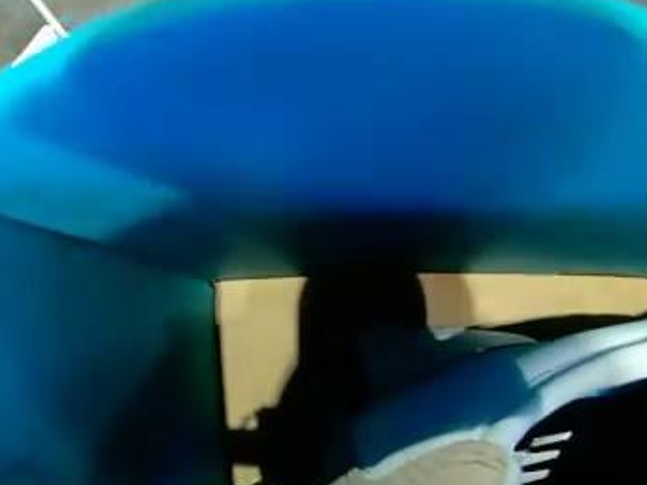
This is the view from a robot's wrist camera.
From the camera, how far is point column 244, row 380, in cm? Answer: 15.2
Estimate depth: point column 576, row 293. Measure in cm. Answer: 14.5
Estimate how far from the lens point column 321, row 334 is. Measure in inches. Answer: 6.0
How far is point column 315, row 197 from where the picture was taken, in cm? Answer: 7.2
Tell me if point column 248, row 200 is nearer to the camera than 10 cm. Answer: yes
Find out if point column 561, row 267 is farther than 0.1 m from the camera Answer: yes
